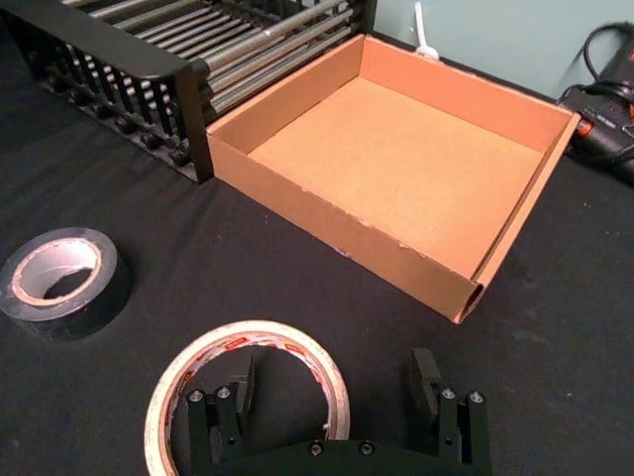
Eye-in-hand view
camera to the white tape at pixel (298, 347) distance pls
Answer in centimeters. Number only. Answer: 20.1
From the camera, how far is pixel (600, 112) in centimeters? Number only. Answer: 29.6
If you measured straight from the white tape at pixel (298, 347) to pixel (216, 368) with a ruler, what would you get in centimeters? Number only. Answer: 4.3
